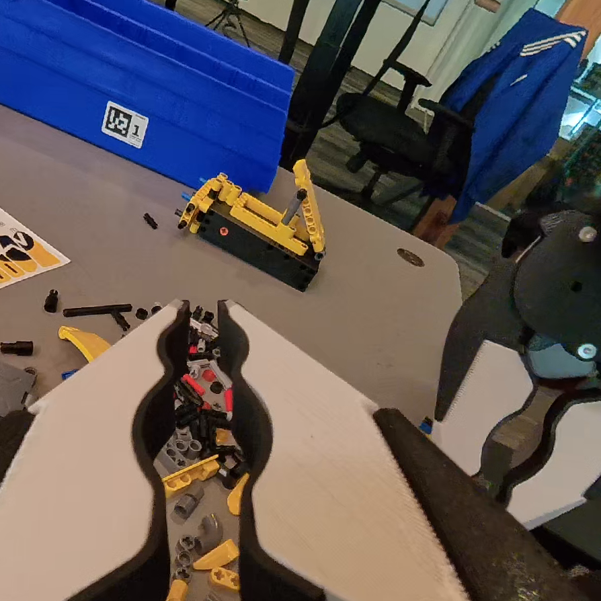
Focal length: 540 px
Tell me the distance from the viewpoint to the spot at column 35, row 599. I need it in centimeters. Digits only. 5.7
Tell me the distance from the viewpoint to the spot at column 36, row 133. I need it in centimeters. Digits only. 48.4
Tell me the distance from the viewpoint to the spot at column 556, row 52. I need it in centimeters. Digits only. 220.5
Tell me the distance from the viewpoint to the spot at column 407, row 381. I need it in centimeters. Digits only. 43.8
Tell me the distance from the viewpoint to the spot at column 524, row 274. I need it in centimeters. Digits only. 23.2
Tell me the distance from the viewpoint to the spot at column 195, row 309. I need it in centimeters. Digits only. 37.7
